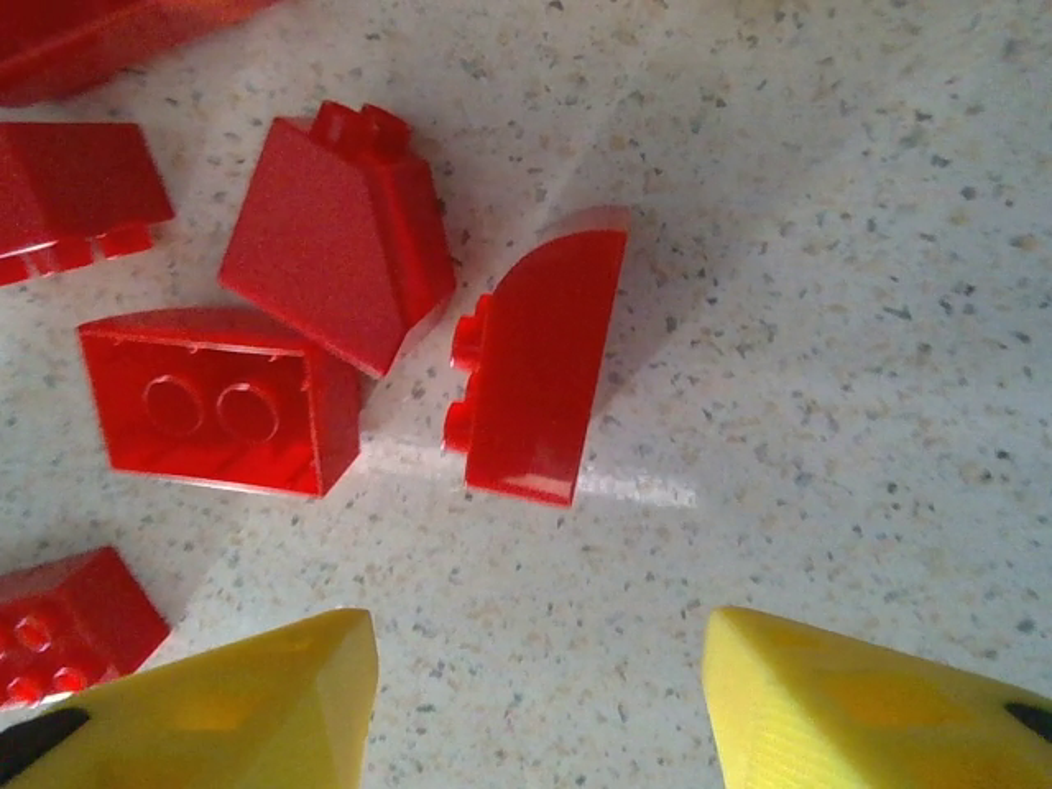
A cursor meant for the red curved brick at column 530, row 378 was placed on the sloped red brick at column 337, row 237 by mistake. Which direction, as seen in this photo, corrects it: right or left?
right
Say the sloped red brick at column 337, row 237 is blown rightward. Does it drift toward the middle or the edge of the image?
the middle
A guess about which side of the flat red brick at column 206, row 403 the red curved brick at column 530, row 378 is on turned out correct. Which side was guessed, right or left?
right
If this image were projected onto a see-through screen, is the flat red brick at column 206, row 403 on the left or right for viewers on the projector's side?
left
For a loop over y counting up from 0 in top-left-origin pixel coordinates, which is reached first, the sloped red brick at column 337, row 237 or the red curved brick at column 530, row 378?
the sloped red brick
